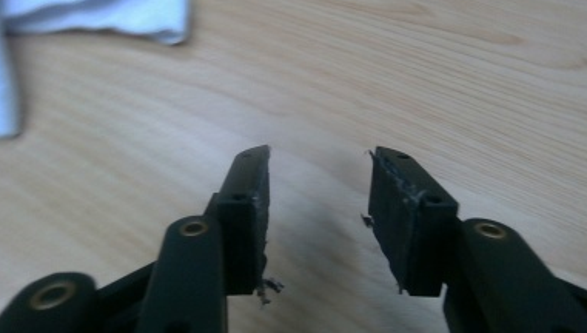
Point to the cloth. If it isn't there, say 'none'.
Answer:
(77, 14)
